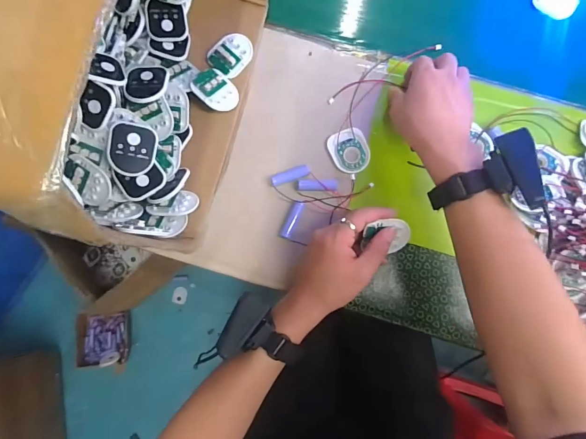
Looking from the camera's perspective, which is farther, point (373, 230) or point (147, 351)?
point (147, 351)

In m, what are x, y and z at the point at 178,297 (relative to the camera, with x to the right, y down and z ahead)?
(-0.386, 0.263, 1.189)

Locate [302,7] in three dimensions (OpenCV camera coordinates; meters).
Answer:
(0.018, -0.407, 0.680)

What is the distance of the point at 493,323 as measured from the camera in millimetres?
319

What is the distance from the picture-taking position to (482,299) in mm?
330

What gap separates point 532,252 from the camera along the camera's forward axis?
0.306 m

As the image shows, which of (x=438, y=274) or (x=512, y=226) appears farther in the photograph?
(x=438, y=274)

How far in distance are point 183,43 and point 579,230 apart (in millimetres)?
536

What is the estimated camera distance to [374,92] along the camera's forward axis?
18.68 inches

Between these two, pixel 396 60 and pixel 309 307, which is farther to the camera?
pixel 396 60

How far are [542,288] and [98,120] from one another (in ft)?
1.488

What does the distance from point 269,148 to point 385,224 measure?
0.181 meters

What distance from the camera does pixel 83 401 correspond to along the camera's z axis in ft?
3.655

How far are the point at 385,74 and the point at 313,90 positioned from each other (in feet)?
0.327

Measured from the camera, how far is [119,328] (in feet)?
3.768

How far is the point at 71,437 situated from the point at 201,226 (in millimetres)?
1101

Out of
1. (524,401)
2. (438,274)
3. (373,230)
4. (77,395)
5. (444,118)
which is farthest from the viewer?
(77,395)

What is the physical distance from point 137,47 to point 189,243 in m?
0.262

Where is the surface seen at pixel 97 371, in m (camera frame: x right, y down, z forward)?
(-0.626, 0.485, 1.129)

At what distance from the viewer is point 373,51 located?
48.7 cm

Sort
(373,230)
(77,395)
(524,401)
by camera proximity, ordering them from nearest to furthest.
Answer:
1. (524,401)
2. (373,230)
3. (77,395)

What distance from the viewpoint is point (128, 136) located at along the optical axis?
1.277 ft

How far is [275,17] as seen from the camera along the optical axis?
26.59 inches
